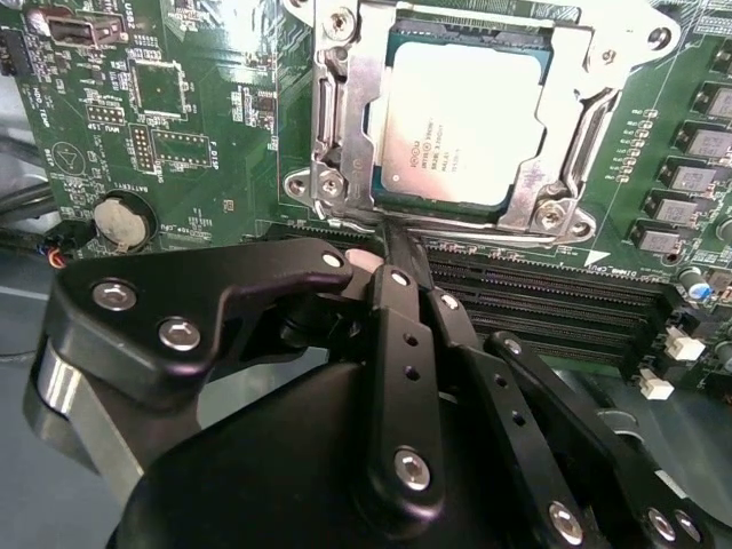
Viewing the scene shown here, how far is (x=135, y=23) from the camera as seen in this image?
0.134 metres

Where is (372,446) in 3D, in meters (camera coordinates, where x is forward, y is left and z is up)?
(0.063, -0.001, -0.024)

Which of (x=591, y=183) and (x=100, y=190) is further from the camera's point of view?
(x=100, y=190)

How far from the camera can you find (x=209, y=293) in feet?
0.264

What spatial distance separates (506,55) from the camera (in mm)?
118

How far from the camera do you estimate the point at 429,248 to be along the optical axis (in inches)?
6.34

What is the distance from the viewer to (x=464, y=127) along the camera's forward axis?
129 mm

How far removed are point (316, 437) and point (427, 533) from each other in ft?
0.068

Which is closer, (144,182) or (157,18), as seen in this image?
(157,18)

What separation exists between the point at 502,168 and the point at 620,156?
0.117ft

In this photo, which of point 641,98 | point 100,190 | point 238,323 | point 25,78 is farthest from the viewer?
point 100,190

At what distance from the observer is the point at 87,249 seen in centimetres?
18.6

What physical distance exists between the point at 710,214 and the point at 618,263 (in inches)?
1.17

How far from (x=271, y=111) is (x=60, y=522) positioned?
0.437 feet

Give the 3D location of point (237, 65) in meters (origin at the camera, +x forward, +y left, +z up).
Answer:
(0.136, 0.039, 0.063)

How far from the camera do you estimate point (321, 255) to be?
0.365 feet

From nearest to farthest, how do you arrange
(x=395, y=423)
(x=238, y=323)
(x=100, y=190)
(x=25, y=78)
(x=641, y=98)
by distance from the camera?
1. (x=395, y=423)
2. (x=238, y=323)
3. (x=641, y=98)
4. (x=25, y=78)
5. (x=100, y=190)

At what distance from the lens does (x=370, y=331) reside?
0.095m

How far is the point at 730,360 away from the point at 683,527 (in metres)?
0.111

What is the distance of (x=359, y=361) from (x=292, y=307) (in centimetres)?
2.3

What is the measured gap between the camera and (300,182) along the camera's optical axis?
0.156 meters

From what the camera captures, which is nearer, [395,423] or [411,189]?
[395,423]

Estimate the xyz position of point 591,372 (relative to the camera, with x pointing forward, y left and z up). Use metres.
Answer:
(0.183, -0.093, -0.041)
